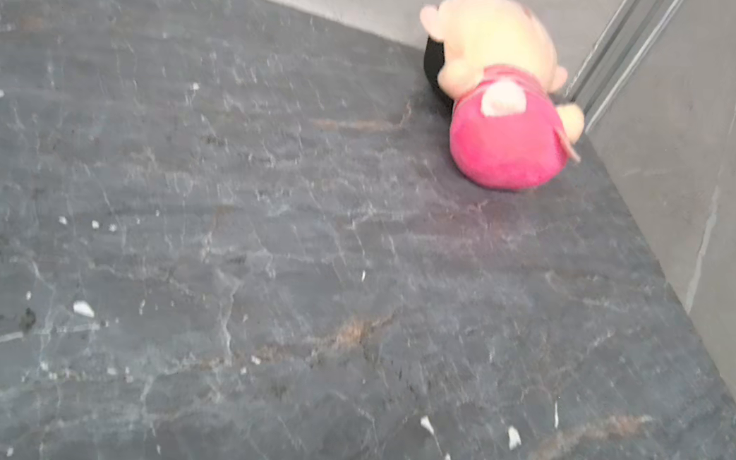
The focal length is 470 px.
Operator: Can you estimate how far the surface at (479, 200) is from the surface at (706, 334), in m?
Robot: 0.238 m
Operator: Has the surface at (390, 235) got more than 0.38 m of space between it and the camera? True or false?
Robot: false
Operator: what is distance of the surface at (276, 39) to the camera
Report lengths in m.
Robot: 0.410 m
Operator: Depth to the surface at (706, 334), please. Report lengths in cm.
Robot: 38.7 cm
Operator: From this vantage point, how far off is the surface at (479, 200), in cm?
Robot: 35.1 cm
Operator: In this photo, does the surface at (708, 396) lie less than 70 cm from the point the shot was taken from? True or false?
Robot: true
